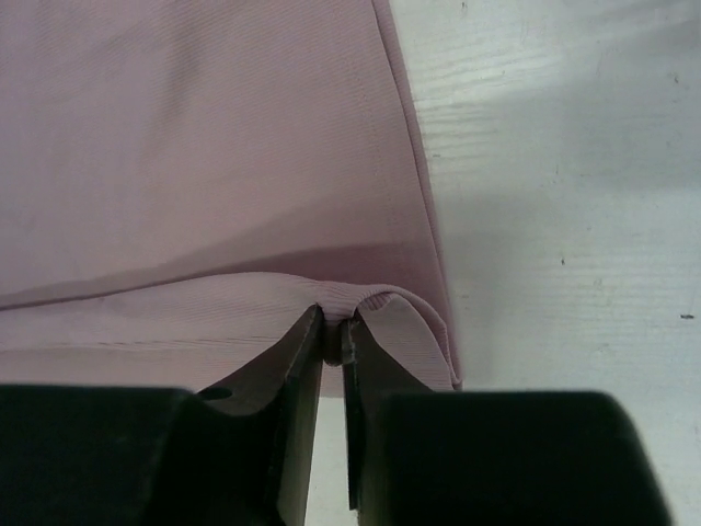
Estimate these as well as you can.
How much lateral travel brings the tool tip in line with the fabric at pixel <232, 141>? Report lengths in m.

0.053 metres left

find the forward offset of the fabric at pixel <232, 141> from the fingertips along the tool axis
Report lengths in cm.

10.0 centimetres

